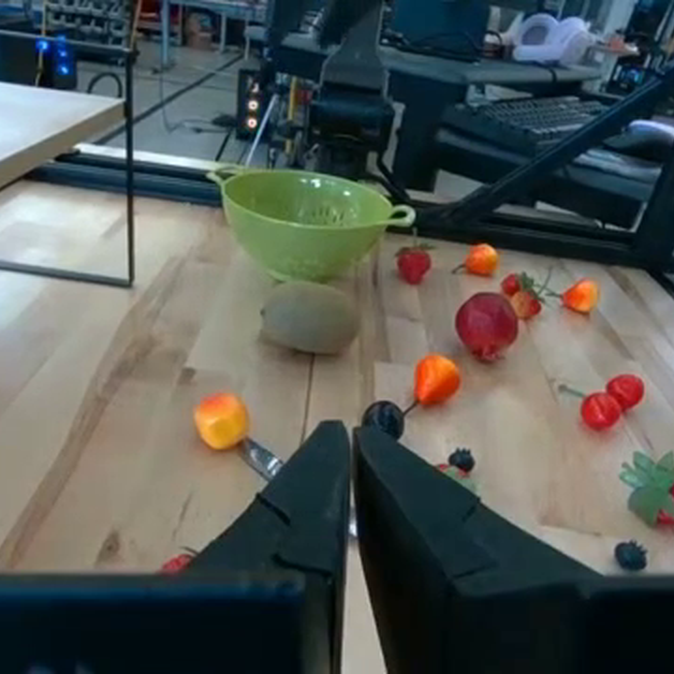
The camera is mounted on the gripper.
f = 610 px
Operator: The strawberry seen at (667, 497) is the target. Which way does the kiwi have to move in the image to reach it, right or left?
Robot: Right.
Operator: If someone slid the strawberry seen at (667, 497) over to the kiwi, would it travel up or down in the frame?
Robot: Up.
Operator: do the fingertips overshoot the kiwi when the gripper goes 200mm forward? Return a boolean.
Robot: False
